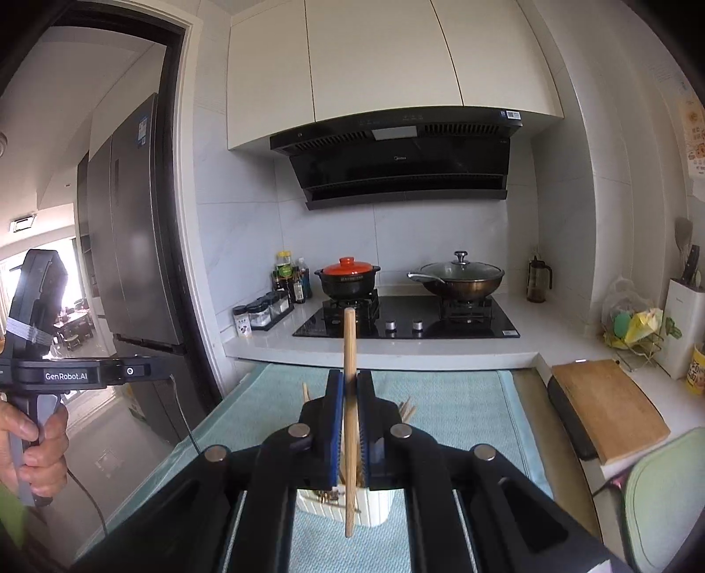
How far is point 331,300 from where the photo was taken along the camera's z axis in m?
1.043

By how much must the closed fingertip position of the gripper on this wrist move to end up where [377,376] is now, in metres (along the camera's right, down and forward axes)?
(0.078, 0.159, 0.600)

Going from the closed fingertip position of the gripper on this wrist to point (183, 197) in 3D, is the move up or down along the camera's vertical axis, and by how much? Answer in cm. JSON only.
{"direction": "up", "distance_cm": 37.7}

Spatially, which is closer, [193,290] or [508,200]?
[193,290]

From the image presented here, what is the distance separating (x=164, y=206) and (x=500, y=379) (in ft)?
3.792

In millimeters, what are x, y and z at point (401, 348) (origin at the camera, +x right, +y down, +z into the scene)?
(152, 125, 760)

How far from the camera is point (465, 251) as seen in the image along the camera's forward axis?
88.9cm

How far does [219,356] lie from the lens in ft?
2.909

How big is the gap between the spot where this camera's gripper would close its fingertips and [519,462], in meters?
0.483

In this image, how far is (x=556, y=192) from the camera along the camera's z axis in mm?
750

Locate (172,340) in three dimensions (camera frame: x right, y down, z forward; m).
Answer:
(-0.707, 0.140, 0.919)

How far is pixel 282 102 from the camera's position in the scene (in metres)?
0.760

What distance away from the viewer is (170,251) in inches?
30.07

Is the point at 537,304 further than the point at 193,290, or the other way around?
the point at 537,304

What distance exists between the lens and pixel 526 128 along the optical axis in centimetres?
72.4

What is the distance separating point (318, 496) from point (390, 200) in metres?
1.065

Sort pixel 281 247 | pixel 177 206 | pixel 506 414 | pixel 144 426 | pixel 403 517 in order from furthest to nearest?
1. pixel 144 426
2. pixel 281 247
3. pixel 177 206
4. pixel 506 414
5. pixel 403 517

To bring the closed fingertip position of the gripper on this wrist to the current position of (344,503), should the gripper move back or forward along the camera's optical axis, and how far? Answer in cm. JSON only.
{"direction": "forward", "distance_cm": 17.3}

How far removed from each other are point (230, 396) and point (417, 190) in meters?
1.014

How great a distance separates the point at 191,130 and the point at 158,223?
1.126 ft

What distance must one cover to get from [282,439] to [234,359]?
0.967m

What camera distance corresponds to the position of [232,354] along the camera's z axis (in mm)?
906

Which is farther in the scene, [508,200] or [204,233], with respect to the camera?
[508,200]

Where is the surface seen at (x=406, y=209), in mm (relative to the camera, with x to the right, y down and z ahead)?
(259, -427, 1142)

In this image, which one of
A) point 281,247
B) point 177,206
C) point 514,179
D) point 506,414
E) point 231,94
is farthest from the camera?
point 281,247

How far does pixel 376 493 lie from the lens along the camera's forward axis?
0.934ft

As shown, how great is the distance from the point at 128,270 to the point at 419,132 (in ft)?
4.346
